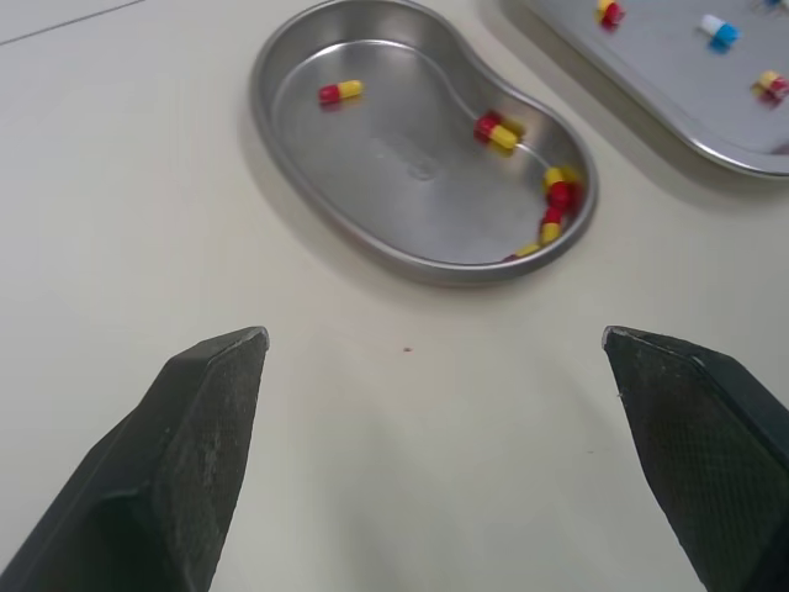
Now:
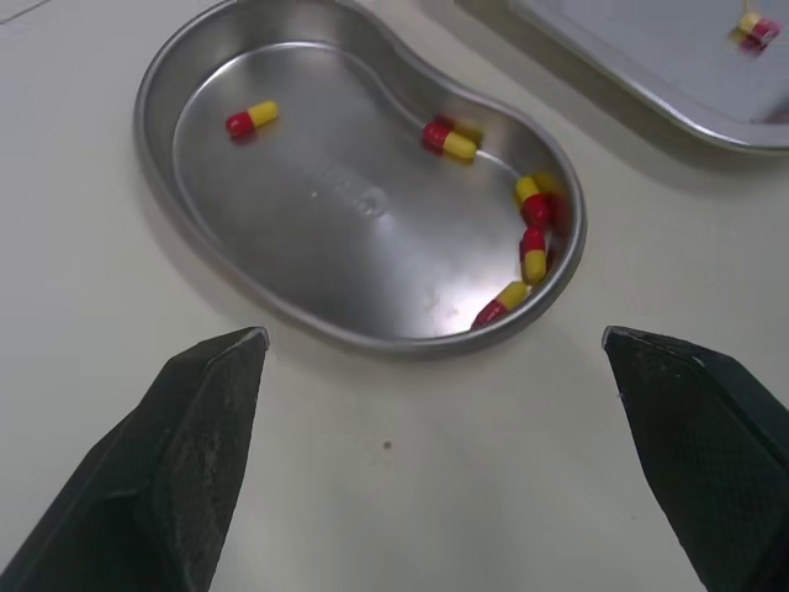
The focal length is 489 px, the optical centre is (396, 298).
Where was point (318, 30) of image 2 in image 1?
[404, 32]
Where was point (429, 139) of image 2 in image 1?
[479, 129]
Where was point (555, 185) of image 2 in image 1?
[577, 176]
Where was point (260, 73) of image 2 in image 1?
[352, 59]
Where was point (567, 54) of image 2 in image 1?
[607, 82]
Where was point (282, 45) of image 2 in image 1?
[372, 41]
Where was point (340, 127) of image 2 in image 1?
[409, 109]
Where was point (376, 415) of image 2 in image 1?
[400, 323]
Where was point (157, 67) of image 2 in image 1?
[273, 41]
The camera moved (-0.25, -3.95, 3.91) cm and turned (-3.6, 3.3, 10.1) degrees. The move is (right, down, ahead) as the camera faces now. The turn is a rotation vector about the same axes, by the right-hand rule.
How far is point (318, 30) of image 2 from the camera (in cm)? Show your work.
In image 1: (404, 32)
Lens distortion: small
Without the rotation = (404, 32) rotated by (3.6, -3.3, -10.1) degrees = (324, -5)
Shift in y = -5 − 30 = -35 px
Pixels from centre = -5 − 298 = -303 px
Depth = (focal length × move down − pixels from centre × move ahead) ÷ shift = (489 × (-3.95) − (-303) × 3.91) ÷ (-35) = (-1931.55 − (-1184.73)) ÷ (-35) = -746.82 ÷ (-35) = 21.3 cm
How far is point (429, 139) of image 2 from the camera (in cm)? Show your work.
In image 1: (479, 129)
Lens distortion: small
Without the rotation = (479, 129) rotated by (3.6, -3.3, -10.1) degrees = (418, 85)
Shift in y = 85 − 139 = -54 px
Pixels from centre = 85 − 298 = -213 px
Depth = (focal length × move down − pixels from centre × move ahead) ÷ shift = (489 × (-3.95) − (-213) × 3.91) ÷ (-54) = (-1931.55 − (-832.83)) ÷ (-54) = -1098.72 ÷ (-54) = 20.3 cm
